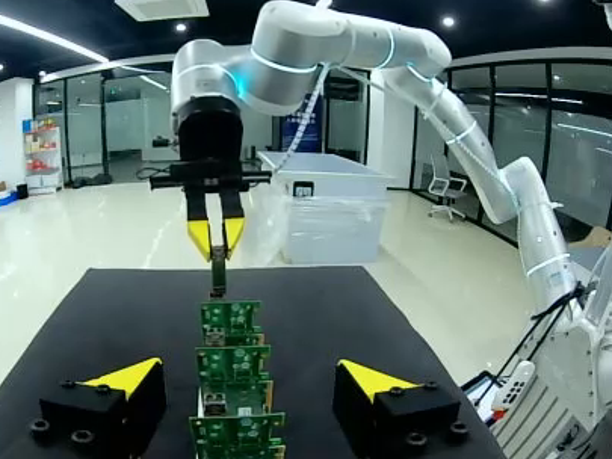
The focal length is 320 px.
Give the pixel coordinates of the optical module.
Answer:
[219, 275]

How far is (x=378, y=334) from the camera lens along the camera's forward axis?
0.539m

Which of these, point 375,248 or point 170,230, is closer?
point 375,248

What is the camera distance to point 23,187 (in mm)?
4042

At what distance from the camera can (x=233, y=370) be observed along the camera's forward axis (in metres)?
0.260

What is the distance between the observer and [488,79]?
3.860m

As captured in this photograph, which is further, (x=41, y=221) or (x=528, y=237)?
(x=41, y=221)

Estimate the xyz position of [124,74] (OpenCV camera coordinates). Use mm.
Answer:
(-3196, -2938, 4653)

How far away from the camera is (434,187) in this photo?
486.4 centimetres

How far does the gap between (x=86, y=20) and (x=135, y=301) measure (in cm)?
426.5

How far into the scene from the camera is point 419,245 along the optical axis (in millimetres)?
3531

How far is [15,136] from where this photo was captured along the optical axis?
3749 mm

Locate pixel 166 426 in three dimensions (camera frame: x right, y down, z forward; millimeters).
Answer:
(-160, 238, 301)

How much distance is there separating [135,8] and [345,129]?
3997 mm

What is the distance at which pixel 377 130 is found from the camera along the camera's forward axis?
5.294 meters

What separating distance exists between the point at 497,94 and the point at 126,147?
6.277 meters

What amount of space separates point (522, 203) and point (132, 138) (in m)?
5.906
